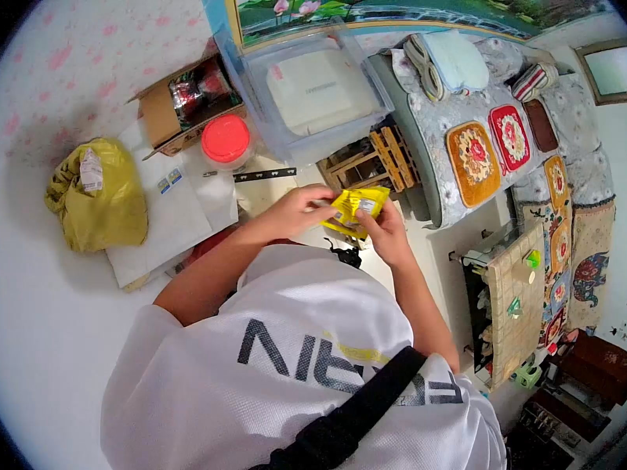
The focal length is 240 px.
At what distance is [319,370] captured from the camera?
0.590 ft

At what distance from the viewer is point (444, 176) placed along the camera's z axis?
0.929 m

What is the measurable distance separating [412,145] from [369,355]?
1.019m

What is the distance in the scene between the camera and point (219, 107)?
579mm

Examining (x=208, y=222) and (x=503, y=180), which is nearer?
(x=208, y=222)

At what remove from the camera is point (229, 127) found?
1.645 feet

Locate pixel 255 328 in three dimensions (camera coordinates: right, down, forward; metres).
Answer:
(-0.051, 0.081, 0.195)

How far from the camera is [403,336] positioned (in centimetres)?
25.4

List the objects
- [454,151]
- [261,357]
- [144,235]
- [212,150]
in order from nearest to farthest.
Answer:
[261,357] → [212,150] → [144,235] → [454,151]

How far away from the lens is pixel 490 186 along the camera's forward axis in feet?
3.203

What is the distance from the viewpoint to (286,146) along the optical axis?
0.544 m

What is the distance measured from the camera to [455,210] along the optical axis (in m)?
0.985

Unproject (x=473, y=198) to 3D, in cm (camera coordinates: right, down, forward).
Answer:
(75.0, -17.9, 94.7)

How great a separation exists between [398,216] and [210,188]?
550 millimetres

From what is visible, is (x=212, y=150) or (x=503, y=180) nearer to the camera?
(x=212, y=150)

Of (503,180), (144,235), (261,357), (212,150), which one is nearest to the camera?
(261,357)

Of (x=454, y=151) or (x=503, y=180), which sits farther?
(x=503, y=180)

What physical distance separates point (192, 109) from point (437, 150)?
941 millimetres

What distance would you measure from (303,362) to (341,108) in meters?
0.698

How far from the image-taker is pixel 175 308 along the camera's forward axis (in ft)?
1.002

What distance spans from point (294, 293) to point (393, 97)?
3.264 ft

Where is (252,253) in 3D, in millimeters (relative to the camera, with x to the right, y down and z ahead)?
(-99, 30, 382)

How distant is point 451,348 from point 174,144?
0.822 m
